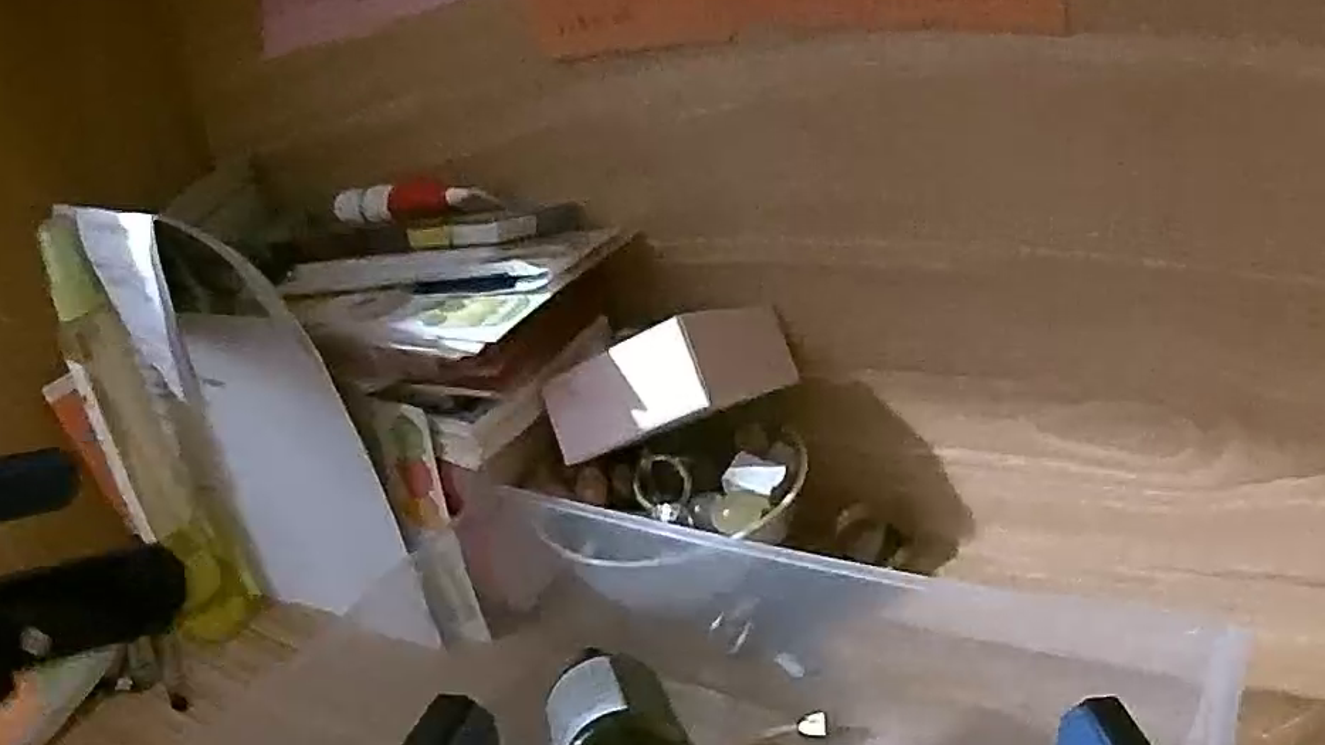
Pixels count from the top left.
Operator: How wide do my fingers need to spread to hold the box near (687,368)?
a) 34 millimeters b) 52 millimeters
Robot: a
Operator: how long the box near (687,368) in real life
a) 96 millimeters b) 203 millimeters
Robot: a
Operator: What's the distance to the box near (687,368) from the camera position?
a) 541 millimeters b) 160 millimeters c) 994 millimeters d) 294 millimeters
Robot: d
